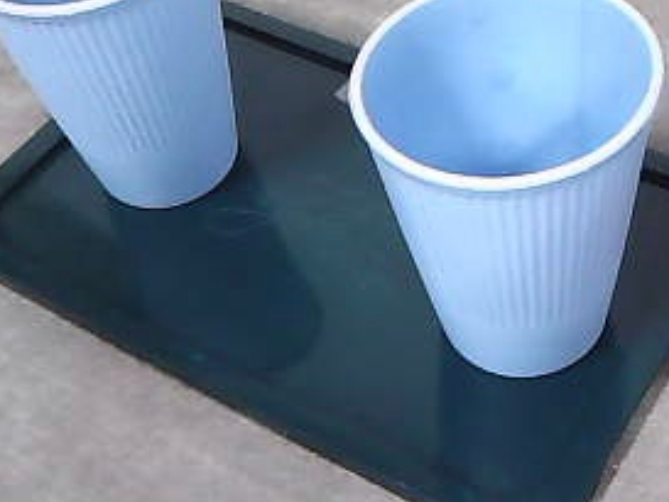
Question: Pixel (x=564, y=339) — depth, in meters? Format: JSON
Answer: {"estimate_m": 0.334}

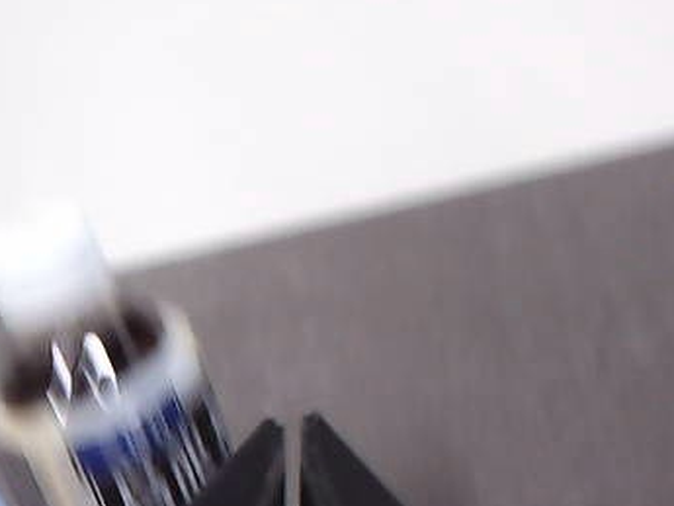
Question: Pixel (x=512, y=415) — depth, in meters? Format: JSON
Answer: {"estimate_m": 0.451}

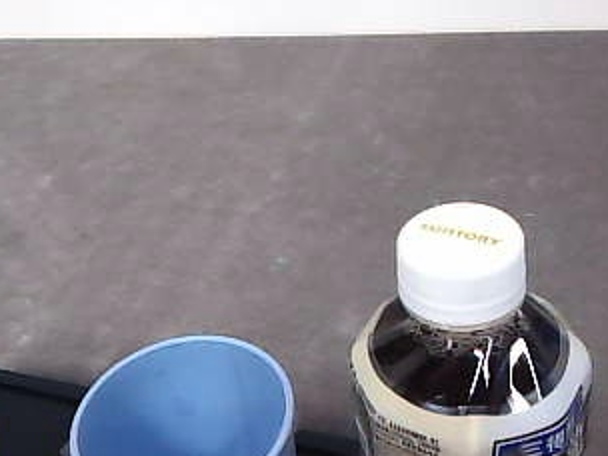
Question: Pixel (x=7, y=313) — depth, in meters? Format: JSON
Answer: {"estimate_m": 0.539}

